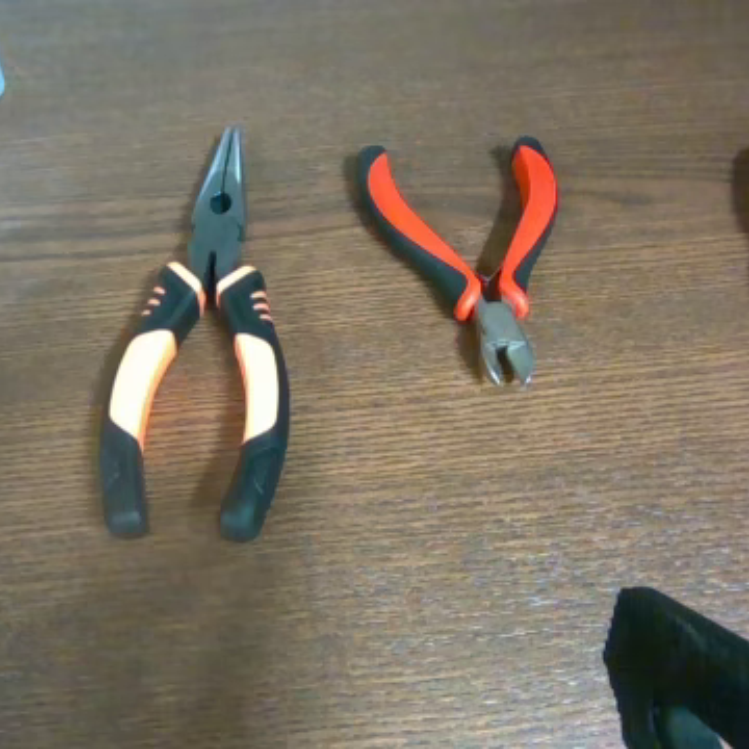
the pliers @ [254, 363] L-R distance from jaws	9 mm left.
